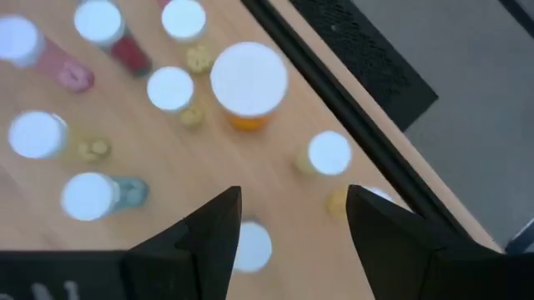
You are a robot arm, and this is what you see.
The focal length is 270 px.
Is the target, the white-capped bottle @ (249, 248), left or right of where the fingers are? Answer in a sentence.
Horizontally, the white-capped bottle @ (249, 248) is offset from the gripper to the left.
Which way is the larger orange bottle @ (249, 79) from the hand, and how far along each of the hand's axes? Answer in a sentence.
To touch the larger orange bottle @ (249, 79), the robot must shift its gripper 2.2 cm to the left, 3.9 cm up and 6.7 cm forward.
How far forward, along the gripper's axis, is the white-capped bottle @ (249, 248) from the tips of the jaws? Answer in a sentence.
The forward offset of the white-capped bottle @ (249, 248) from the gripper's fingertips along the gripper's axis is 2.5 cm.
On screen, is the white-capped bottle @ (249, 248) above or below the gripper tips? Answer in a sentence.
In the image, the white-capped bottle @ (249, 248) is below the gripper tips.
